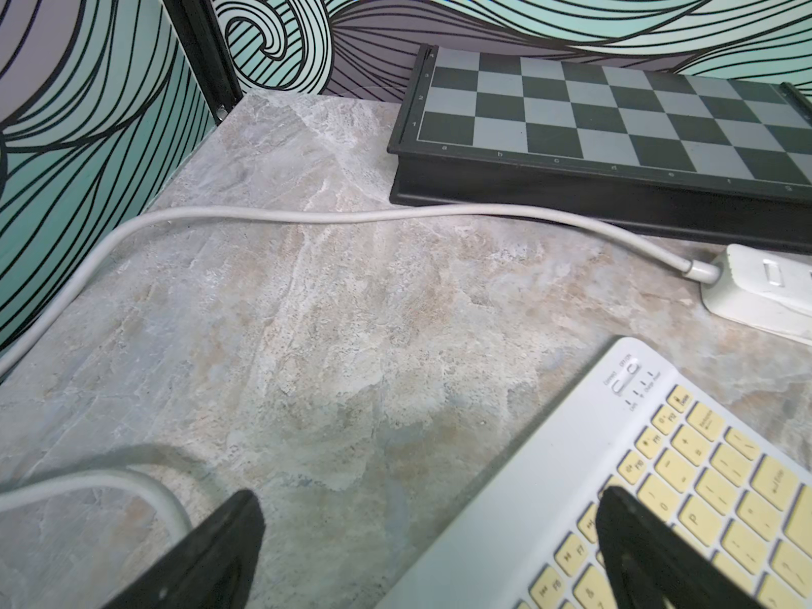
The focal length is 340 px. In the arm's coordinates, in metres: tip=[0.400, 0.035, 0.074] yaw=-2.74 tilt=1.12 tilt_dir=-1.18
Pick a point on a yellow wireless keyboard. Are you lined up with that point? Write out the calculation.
Yellow wireless keyboard: pixel (638, 432)
Spot straight below the gripper: (425, 535)
Error right in the image ≈ 0.112 m
Error up in the image ≈ 0.043 m
Image right, in the arm's axes = (cos(yaw), sin(yaw)) = (cos(-2.74), sin(-2.74)) = (-0.920, -0.391)
Image up, in the arm's axes = (-sin(yaw), cos(yaw)) = (0.391, -0.920)
Move = error right × image right + error up × image up = 0.112 × (-0.920, -0.391) + 0.043 × (0.391, -0.920) = (-0.086, -0.083) m
Goal = tip + move = (0.400, 0.035) + (-0.086, -0.083) = (0.314, -0.048) m
Length of the move = √((-0.086)² + (-0.083)²) = 0.120 m
Lined up (within 0.02 m)? 0.120 ≥ 0.02, so no
